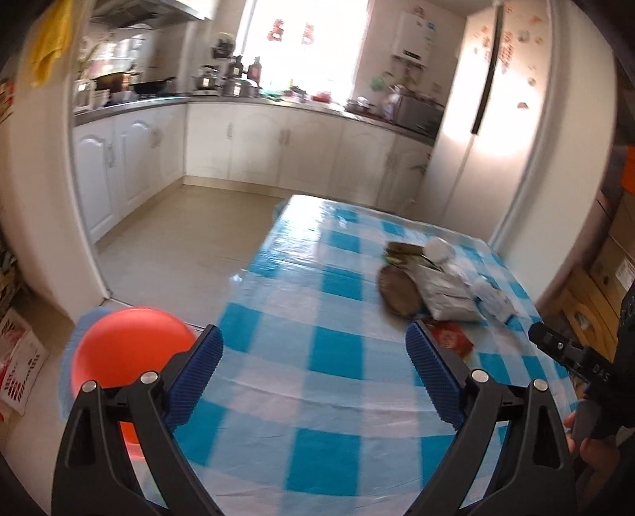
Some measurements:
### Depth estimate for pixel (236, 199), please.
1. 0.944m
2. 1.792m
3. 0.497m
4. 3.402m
2.

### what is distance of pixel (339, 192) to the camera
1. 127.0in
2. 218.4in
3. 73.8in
3.

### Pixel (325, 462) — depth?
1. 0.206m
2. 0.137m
2.

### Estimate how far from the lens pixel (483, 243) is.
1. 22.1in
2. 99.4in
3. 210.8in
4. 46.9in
1.

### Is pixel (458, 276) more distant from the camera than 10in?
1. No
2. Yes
2.

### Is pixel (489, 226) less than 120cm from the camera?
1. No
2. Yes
2.

